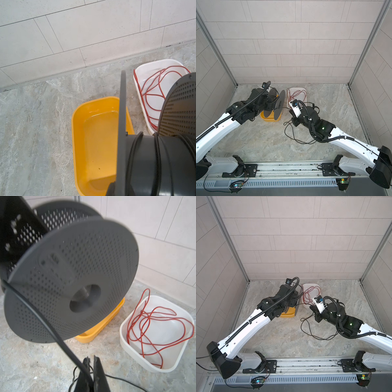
Give the depth of the yellow tub seen at (73, 129) relative to the camera. I need it in m.
0.380 m
I need to know: is the surface at (85, 97) nearer the camera than the surface at (176, 125) is? Write 1 for yes and 0 for no.
0
Based on this photo, what's the distance between the surface at (62, 143) and the surface at (176, 125)? I need it in m.
0.374 m
Find the distance between the yellow tub seen at (73, 129) and the surface at (185, 149). I need it in m.
0.314 m
Estimate depth: the surface at (63, 120). I need it in m.
0.477 m
Estimate the distance between the camera and the surface at (185, 149). I need it in m.
0.102 m
How far away does the surface at (62, 143) sit from the point where this was shot? I need it in m.
0.435 m
Please report the distance between the lens and the surface at (156, 49). I need it in m.
0.573 m
